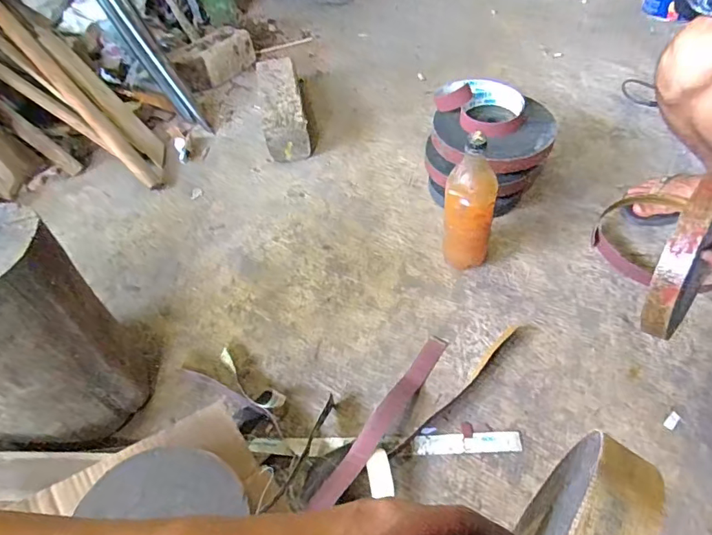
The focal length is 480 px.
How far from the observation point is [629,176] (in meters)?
1.021

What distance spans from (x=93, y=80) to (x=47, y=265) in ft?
2.932

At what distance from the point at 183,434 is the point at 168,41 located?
46.61 inches

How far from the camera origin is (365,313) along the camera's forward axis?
845 mm

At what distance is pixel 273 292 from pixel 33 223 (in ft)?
1.287

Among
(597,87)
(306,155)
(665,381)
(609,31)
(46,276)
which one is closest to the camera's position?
(46,276)

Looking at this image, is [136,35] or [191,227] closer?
[191,227]

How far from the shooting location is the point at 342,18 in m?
1.714

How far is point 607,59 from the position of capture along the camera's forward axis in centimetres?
136.0

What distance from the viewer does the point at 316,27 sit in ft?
5.470

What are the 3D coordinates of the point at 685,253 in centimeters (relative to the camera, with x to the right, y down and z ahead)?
(36.8, -1.6, 51.4)

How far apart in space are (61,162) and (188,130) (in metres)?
0.299

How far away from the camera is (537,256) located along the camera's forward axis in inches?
34.97

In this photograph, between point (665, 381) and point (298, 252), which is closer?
point (665, 381)

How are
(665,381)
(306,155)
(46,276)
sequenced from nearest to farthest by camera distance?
(46,276)
(665,381)
(306,155)

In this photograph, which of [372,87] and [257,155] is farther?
[372,87]

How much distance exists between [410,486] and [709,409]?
0.453 meters

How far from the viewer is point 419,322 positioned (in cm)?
82.0

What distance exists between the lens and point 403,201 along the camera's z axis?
1017mm

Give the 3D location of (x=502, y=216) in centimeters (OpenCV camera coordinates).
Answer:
(30.4, -10.6, 97.1)

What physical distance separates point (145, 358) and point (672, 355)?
2.796 ft

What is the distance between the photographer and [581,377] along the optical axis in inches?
28.60

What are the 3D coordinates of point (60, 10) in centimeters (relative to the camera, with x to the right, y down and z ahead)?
(-80.1, -70.0, 134.6)
